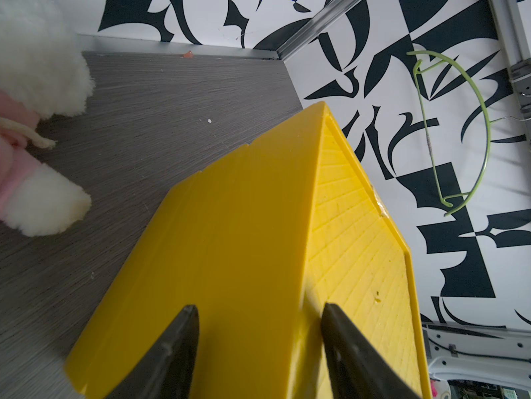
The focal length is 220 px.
Prompt: Need the left-right offset of the white plush toy wrt the fingertips. (in centimetres) Answer in JSON. Use signs: + is right.
Response: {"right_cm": -16}

Prompt: How big a vertical shift, in the gripper frame, aims the gripper at the yellow box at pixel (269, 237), in centimetres? Answer in JSON. Count down as positive.
Response: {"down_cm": -2}

Prompt: Which direction, up or down in its own view, must the hand go to point right at the white plush toy? Answer in JSON.
Response: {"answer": "up"}

Prompt: In gripper-forward terms, how far away is the white plush toy from the tips, in centimetres? Answer in JSON.
Response: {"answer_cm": 10}

Prompt: If the gripper moves 1 cm in the direction it points, is it still short of the yellow box, or not? Answer in JSON.
Response: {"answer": true}

